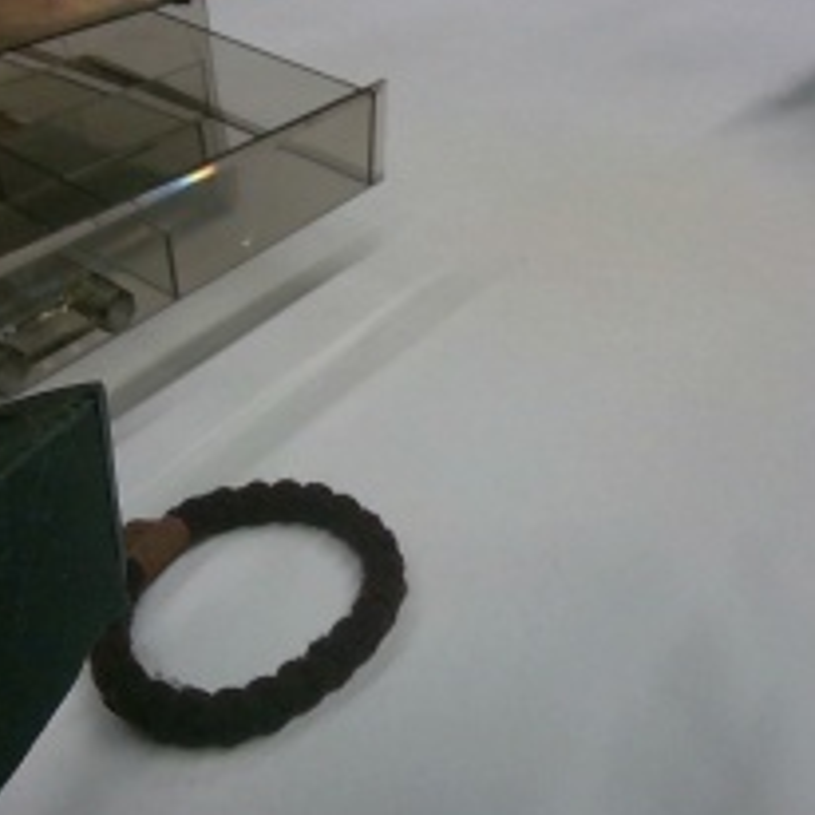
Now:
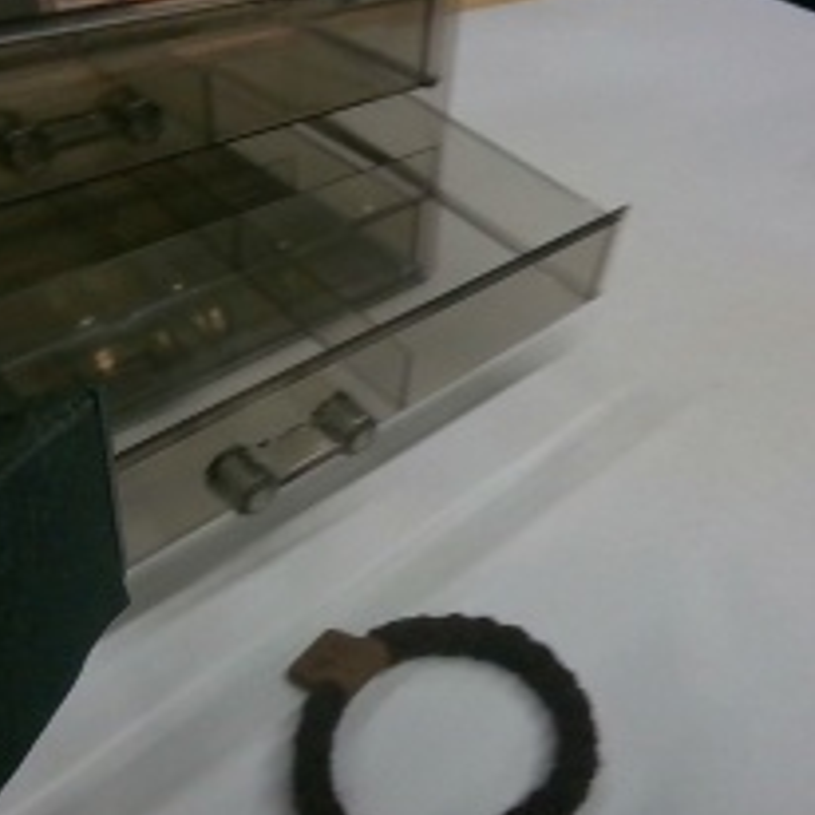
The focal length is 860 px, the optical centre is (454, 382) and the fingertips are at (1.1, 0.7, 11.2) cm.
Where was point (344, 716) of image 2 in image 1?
[146, 595]
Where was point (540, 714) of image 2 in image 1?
[350, 560]
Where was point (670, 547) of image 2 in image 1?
[478, 399]
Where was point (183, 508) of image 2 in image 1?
out of view
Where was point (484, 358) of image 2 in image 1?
[262, 246]
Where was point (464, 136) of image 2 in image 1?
[226, 45]
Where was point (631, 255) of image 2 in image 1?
[410, 139]
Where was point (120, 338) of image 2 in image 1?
out of view
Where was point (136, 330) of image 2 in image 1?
out of view
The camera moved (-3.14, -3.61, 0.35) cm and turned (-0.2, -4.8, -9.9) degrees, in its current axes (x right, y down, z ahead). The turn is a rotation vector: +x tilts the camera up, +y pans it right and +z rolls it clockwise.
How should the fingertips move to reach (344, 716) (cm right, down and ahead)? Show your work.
Match in image 1: (146, 595)
Lens distortion: small
With the camera's turn undone = (146, 595) rotated by (0.2, 4.8, 9.9) degrees = (194, 538)
Shift in y = 538 − 716 = -178 px
Pixels from centre = 538 − 382 = 156 px
Depth = (focal length × move down − pixels from centre × move ahead) ÷ shift = (860 × (-3.61) − 156 × 0.35) ÷ (-178) = (-3104.6 − 54.6) ÷ (-178) = -3159.2 ÷ (-178) = 17.7 cm
Right of the camera = (x − centre x) × depth ÷ focal length = (344 − 454) × 17.7 ÷ 860 = -2.3 cm
Down from the camera = (y − centre y) × depth ÷ focal length = (716 − 382) × 17.7 ÷ 860 = 6.9 cm
From the fingertips = (right, down, depth) − fingertips = (-2.3, 6.9, 17.7) − (1.1, 0.7, 11.2) = (-3.4, 6.2, 6.5) cm
Between the fingers? no
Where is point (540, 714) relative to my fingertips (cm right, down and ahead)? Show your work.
Match in image 1: (350, 560)
Lens distortion: small
With the camera's turn undone = (350, 560) rotated by (0.2, 4.8, 9.9) degrees = (394, 541)
Shift in y = 541 − 714 = -173 px
Pixels from centre = 541 − 382 = 159 px
Depth = (focal length × move down − pixels from centre × move ahead) ÷ shift = (860 × (-3.61) − 159 × 0.35) ÷ (-173) = (-3104.6 − 55.65) ÷ (-173) = -3160.25 ÷ (-173) = 18.3 cm
Right of the camera = (x − centre x) × depth ÷ focal length = (540 − 454) × 18.3 ÷ 860 = 1.8 cm
Down from the camera = (y − centre y) × depth ÷ focal length = (714 − 382) × 18.3 ÷ 860 = 7.1 cm
From the fingertips = (right, down, depth) − fingertips = (1.8, 7.1, 18.3) − (1.1, 0.7, 11.2) = (0.7, 6.4, 7.1) cm
Between the fingers? no
